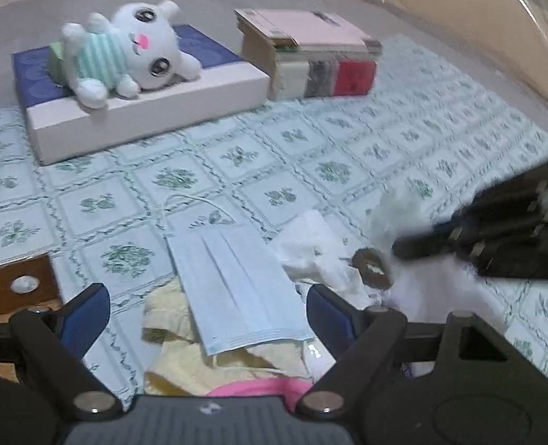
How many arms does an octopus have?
An octopus has eight arms.
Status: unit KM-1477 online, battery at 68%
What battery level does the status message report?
68%
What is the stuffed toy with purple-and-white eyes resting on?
It is resting on a white and purple box-like object.
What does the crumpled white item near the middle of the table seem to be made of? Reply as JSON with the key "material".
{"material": "thin paper or tissue"}
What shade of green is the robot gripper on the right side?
It's not green, it's black.
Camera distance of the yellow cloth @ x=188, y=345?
roughly 29.5 cm
